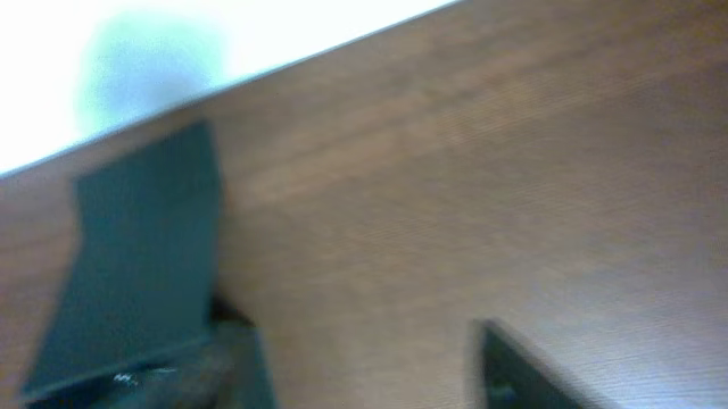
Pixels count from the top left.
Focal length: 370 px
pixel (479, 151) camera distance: 349 millimeters
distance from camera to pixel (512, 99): 349 millimeters
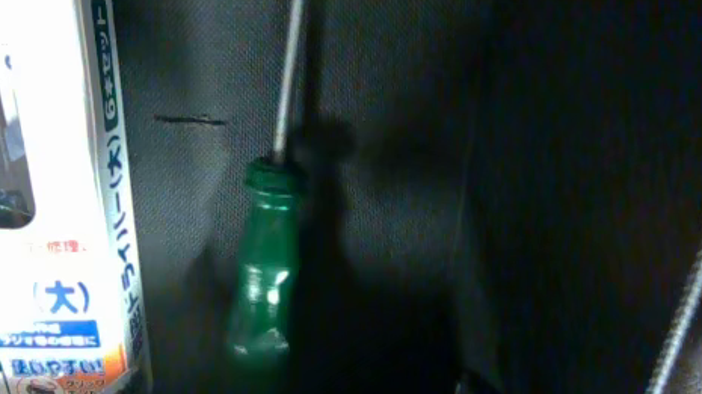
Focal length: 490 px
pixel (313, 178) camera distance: 132 millimeters
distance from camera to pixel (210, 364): 146 millimeters
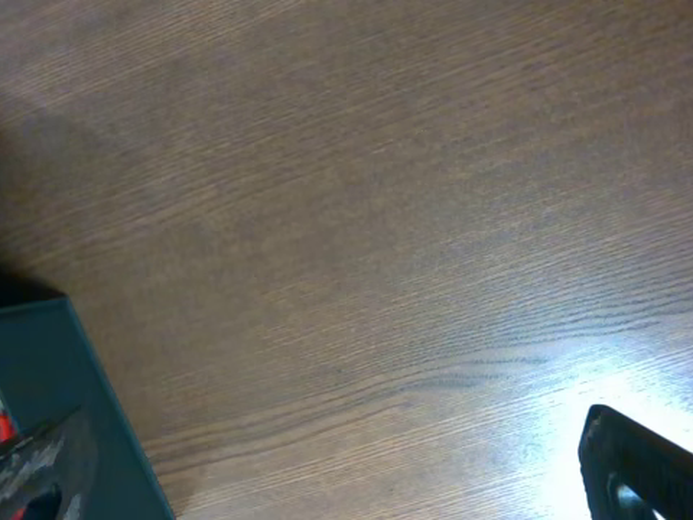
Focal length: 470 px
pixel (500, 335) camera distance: 315 millimeters
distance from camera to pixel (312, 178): 313 millimeters
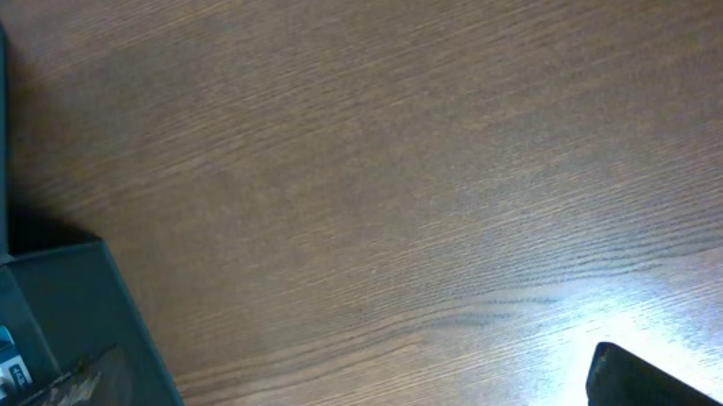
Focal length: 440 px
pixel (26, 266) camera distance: 261 millimeters
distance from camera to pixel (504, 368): 318 millimeters
